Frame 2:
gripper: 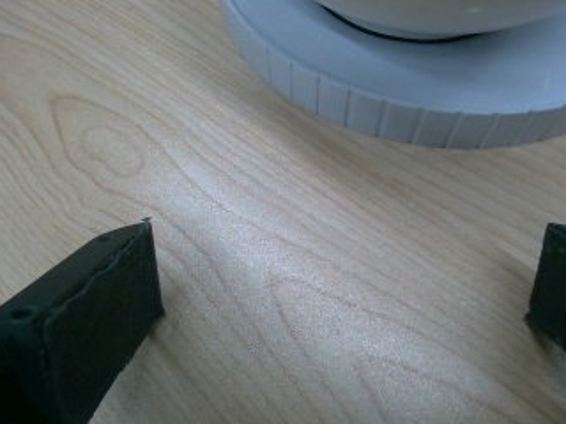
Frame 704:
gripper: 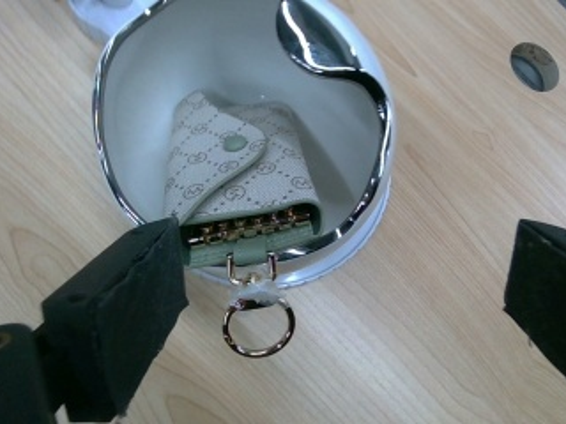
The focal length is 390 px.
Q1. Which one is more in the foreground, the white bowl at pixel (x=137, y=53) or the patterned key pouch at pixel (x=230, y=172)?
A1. The patterned key pouch.

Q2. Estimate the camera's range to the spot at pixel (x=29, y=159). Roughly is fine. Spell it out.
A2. Twenty-three centimetres.

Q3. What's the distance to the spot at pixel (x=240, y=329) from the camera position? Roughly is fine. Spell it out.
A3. Twenty-three centimetres.

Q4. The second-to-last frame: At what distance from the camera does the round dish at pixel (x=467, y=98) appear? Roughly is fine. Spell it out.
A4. Ten centimetres.

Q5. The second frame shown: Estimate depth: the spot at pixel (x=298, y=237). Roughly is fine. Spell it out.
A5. Fifteen centimetres.

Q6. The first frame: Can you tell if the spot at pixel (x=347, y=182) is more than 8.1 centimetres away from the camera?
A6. Yes.

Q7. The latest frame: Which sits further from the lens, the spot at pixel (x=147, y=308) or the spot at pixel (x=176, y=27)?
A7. The spot at pixel (x=176, y=27).

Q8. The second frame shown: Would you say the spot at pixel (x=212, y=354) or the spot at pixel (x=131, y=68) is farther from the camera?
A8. The spot at pixel (x=212, y=354).

